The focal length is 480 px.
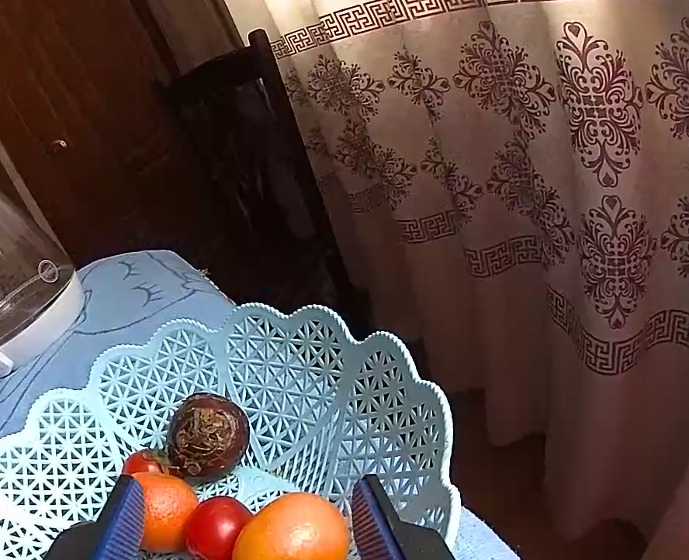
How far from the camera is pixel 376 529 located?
0.296 ft

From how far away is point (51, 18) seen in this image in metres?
1.490

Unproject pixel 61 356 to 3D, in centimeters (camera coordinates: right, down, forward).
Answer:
(-24.5, 6.1, 35.9)

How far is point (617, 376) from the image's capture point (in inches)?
19.39

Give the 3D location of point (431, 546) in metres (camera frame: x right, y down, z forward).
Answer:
(0.019, 0.050, 0.082)

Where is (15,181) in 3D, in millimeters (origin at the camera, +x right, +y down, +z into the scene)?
(-1344, -486, 1648)

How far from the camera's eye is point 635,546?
0.613 meters

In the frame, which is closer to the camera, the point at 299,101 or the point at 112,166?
the point at 299,101

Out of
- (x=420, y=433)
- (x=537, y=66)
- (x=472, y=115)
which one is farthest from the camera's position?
(x=472, y=115)

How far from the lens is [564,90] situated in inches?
15.12

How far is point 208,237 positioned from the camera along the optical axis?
6.681 ft

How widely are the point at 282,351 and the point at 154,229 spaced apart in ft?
6.245

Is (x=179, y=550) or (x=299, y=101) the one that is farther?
(x=299, y=101)

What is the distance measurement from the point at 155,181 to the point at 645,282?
73.48 inches

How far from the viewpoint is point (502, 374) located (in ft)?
2.729

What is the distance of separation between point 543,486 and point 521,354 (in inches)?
9.83

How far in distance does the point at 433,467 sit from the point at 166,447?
0.134m

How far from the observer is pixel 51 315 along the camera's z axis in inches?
15.75

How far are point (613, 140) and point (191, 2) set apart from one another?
4.749ft

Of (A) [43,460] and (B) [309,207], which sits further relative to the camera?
(B) [309,207]

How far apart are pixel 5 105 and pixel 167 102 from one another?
0.939 metres

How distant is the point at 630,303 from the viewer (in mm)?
446

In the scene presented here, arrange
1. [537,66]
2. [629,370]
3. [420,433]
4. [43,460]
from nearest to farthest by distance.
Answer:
[420,433] → [43,460] → [537,66] → [629,370]
